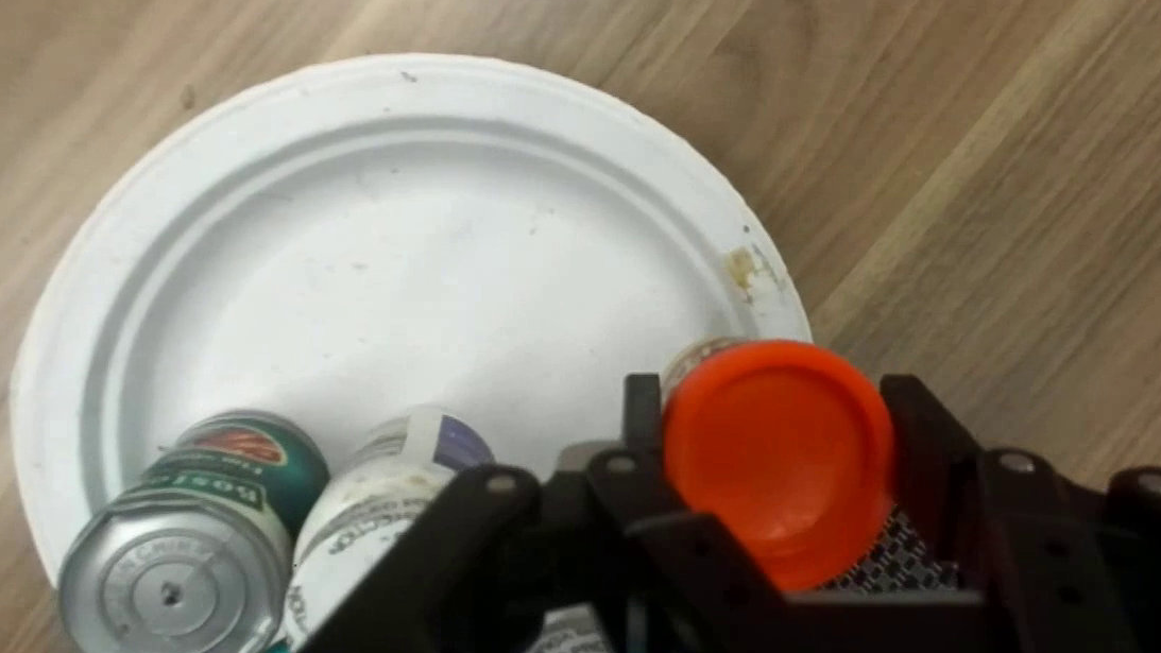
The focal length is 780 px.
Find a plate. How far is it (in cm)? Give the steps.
Position in the image: (422, 232)
Opposite edges: (17, 360), (744, 203)
Apparent span = sqrt((744 - 17)^2 + (360 - 203)^2) = 744 px
True span: about 19.2 cm
Depth = focal length * true span / apparent span = 780 * 19.2 / 744 = 20.1 cm
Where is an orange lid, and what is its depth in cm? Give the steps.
Position in the image: (777, 428)
Opposite edges: (697, 368), (878, 533)
Apparent span = sqrt((878 - 697)^2 + (533 - 368)^2) = 245 px
True span: about 4.9 cm
Depth = focal length * true span / apparent span = 780 * 4.9 / 245 = 15.6 cm
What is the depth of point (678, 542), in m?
0.097
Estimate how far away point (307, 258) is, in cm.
21.9
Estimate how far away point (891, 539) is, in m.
0.219
